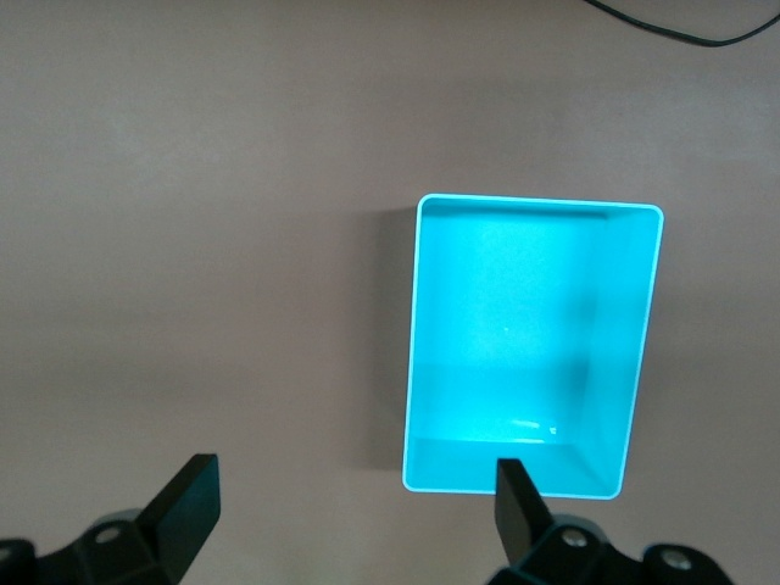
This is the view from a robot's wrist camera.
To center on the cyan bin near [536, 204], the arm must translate right.
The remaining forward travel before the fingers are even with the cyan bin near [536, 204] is 13.3 in.
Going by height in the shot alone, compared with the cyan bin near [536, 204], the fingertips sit lower.
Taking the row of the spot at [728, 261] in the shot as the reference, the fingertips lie below it.
